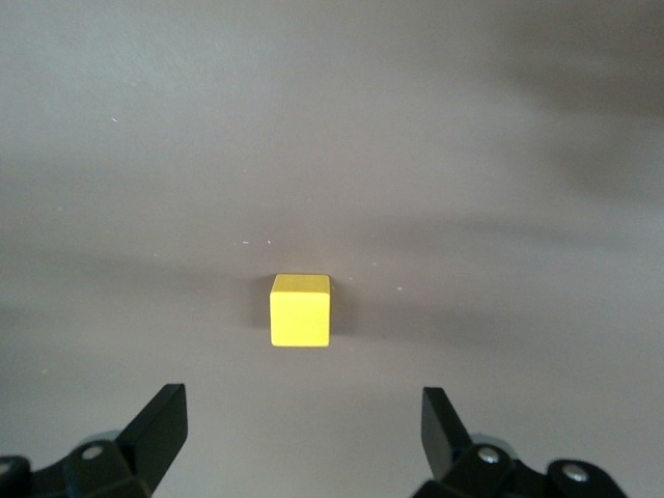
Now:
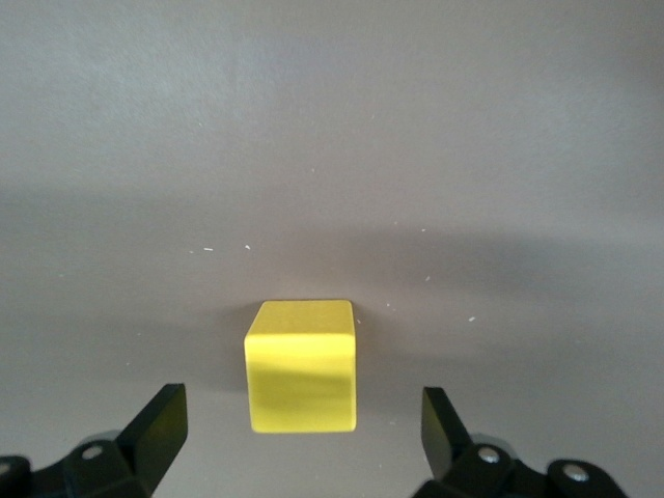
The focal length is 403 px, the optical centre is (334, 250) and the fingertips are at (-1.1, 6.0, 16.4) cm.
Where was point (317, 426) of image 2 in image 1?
[308, 343]
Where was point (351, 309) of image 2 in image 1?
[328, 280]
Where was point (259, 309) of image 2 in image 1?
[275, 278]
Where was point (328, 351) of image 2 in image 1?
[315, 302]
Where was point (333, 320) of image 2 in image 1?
[318, 285]
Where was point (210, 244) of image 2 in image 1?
[238, 231]
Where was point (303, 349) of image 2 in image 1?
[301, 300]
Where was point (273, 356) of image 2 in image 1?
[285, 304]
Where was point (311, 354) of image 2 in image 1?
[305, 303]
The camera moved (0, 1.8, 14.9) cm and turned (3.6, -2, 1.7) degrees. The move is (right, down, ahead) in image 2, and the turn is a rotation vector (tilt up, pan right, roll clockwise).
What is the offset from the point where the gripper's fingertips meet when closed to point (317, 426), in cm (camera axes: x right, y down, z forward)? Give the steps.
Match in image 1: (308, 343)
Lens distortion: small
Without the rotation = (308, 343) rotated by (-3.6, 2, -1.7) degrees = (325, 370)
Disparity in y = 370 - 426 = -56 px
Pixels from centre = 370 - 250 = 120 px
Depth = (focal length * move down - pixels from centre * move ahead) / disparity = (403 * 1.8 - 120 * 14.9) / (-56) = (725.4 - 1788) / (-56) = -1062.6 / (-56) = 19.0 cm
Right of the camera = (x - centre x) * depth / focal length = (317 - 334) * 19.0 / 403 = -0.8 cm
Down from the camera = (y - centre y) * depth / focal length = (426 - 250) * 19.0 / 403 = 8.3 cm
Offset = (right, down, depth) - fingertips = (-0.8, 8.3, 19.0) - (-1.1, 6.0, 16.4) = (0.3, 2.3, 2.6) cm
Between the fingers? no
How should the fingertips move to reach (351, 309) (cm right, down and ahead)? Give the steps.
Match in image 1: (328, 280)
Lens distortion: small
Without the rotation = (328, 280) rotated by (-3.6, 2, -1.7) degrees = (343, 306)
Disparity in x = 343 - 351 = -8 px, too small to triangulate
Estimated depth ~ 21.0 cm
Right of the camera = (x - centre x) * depth / focal length = (351 - 334) * 21.0 / 403 = 0.9 cm
Down from the camera = (y - centre y) * depth / focal length = (309 - 250) * 21.0 / 403 = 3.1 cm
Offset = (right, down, depth) - fingertips = (0.9, 3.1, 21.0) - (-1.1, 6.0, 16.4) = (2.0, -2.9, 4.6) cm
Between the fingers? no
